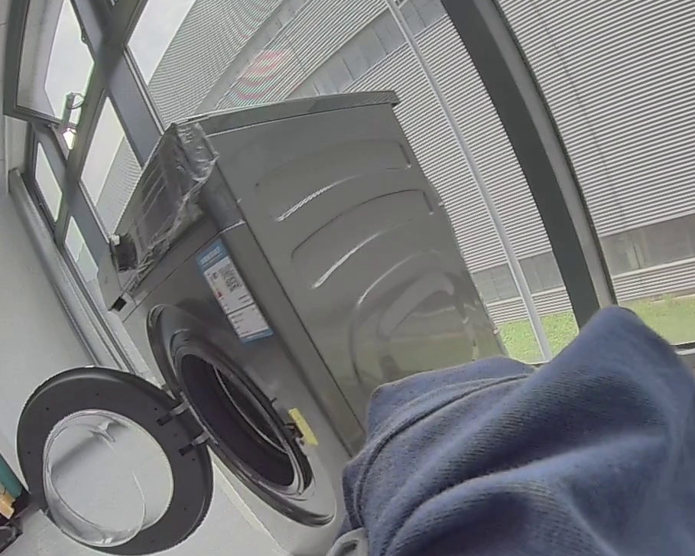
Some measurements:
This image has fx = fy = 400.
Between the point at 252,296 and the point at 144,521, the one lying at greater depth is the point at 144,521.
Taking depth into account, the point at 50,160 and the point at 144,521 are three hundred twenty-two centimetres apart.
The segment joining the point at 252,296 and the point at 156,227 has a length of sixteen centimetres.
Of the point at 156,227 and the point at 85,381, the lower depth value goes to the point at 156,227.
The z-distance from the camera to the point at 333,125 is fifty-two centimetres.
